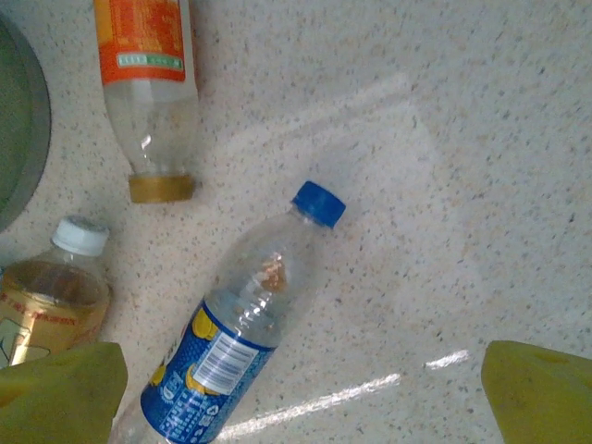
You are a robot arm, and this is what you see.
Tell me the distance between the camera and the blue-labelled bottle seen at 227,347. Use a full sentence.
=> The camera is separated from the blue-labelled bottle seen at 227,347 by 20.2 cm.
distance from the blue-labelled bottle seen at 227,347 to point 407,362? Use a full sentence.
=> From the blue-labelled bottle seen at 227,347 to point 407,362 it is 12.6 cm.
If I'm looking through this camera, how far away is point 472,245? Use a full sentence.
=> The camera sees point 472,245 at a depth of 24.1 cm.
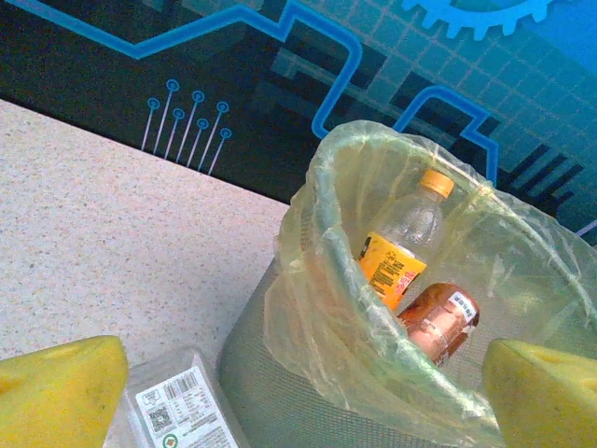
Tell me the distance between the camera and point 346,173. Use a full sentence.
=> The camera is separated from point 346,173 by 31.3 cm.
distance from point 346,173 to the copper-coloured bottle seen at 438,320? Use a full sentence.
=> From point 346,173 to the copper-coloured bottle seen at 438,320 it is 15.5 cm.
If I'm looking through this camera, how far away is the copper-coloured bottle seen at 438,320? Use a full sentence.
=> The camera sees the copper-coloured bottle seen at 438,320 at a depth of 32.3 cm.
